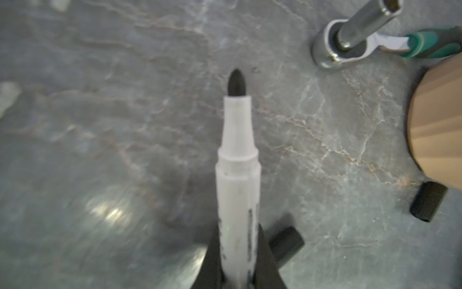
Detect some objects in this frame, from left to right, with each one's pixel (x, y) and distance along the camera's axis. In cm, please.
metal socket: [326, 53]; 10.2 cm
metal socket: [375, 14]; 7.8 cm

